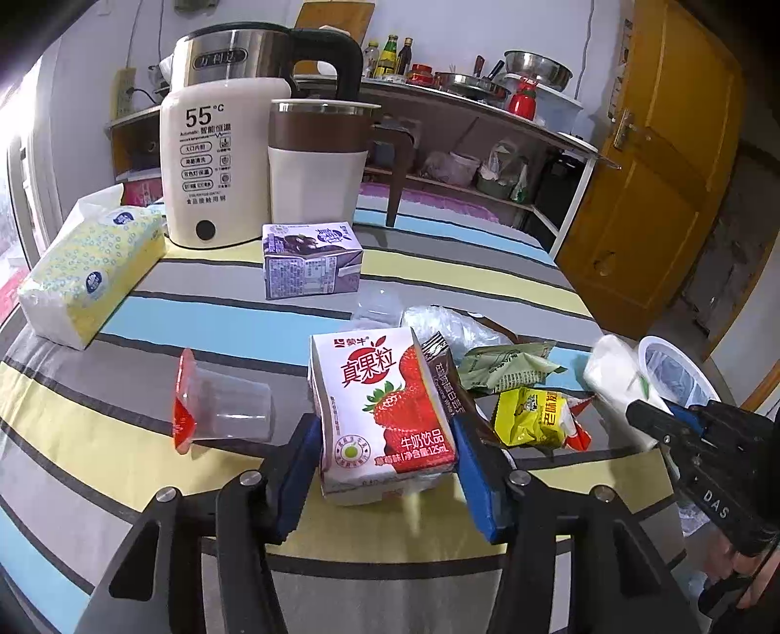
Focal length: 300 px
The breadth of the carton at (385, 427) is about 5 cm.
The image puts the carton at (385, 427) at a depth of 11 cm.
